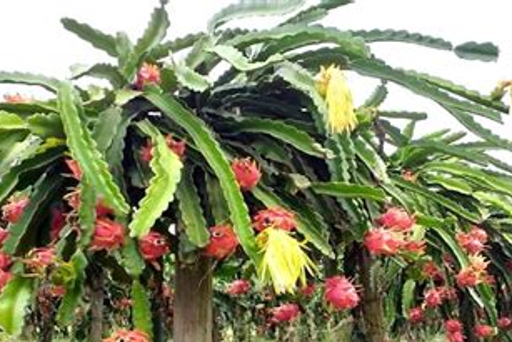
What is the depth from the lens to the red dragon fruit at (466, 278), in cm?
385.7
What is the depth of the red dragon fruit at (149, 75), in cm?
255.9
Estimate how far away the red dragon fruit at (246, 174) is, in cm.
240.4
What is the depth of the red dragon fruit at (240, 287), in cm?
375.8
